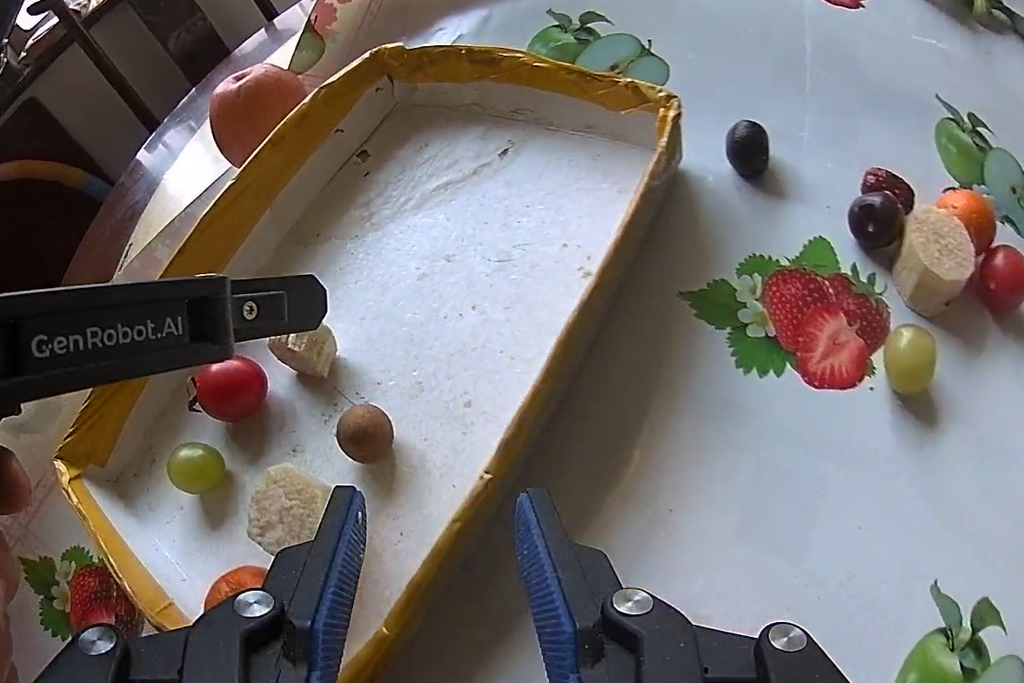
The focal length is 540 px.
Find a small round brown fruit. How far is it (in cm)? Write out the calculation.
Position in the image: (364, 431)
Edge pixels: (347, 411), (383, 456)
Size in the image = √((383 - 347)² + (456 - 411)²) = 58 px
True size ≈ 2.1 cm
Depth = focal length · true size / size in the image = 540 · 2.1 / 58 = 19.6 cm
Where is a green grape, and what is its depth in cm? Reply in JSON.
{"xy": [195, 465], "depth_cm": 21.2}
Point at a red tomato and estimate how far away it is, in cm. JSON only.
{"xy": [229, 387], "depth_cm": 22.0}
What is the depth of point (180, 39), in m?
0.92
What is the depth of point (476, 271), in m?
0.23
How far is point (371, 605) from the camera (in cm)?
17.8
